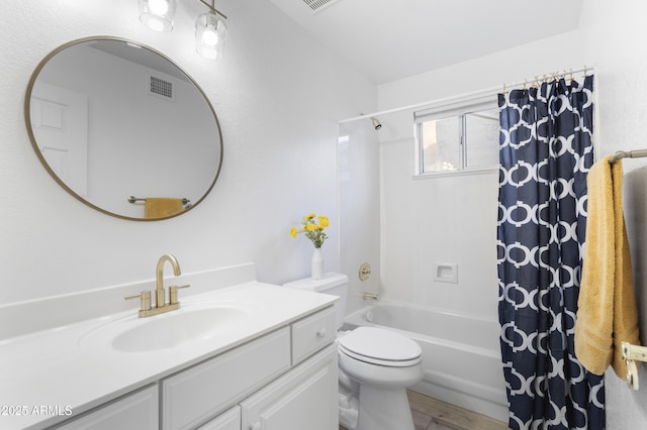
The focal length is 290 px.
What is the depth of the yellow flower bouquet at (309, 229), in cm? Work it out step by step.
Edge pixels: (291, 228), (327, 227)
Actual span ≈ 23.0 cm
Span in pixels = √((327 - 291)² + (228 - 227)²) = 36 px
Depth = focal length × actual span / span in pixels = 290 × 23.0 / 36 = 185.3 cm
